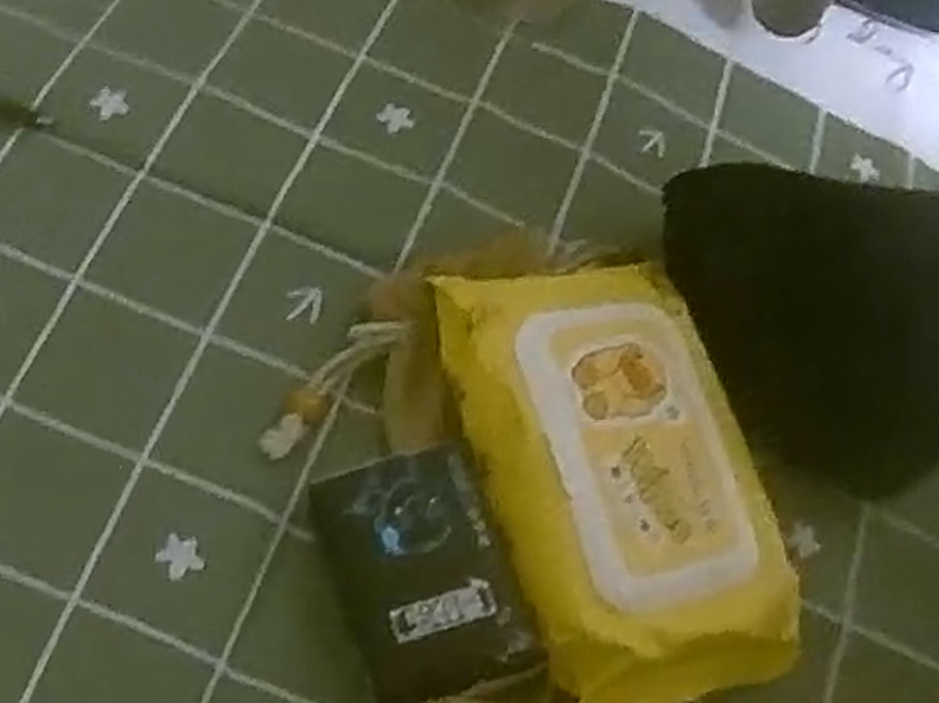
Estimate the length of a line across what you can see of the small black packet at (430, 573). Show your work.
True size ≈ 4.9 cm
Edges: (341, 606), (501, 548)
Size in the image = √((501 - 341)² + (606 - 548)²) = 170 px
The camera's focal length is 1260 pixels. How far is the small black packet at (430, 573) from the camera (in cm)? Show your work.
Depth = focal length · true size / size in the image = 1260 · 4.9 / 170 = 36.3 cm
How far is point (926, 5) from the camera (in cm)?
53.9
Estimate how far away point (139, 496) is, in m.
0.374
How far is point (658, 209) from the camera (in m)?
0.473
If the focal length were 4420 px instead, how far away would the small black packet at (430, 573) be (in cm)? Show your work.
Depth = focal length · true size / size in the image = 4420 · 4.9 / 170 = 127.4 cm
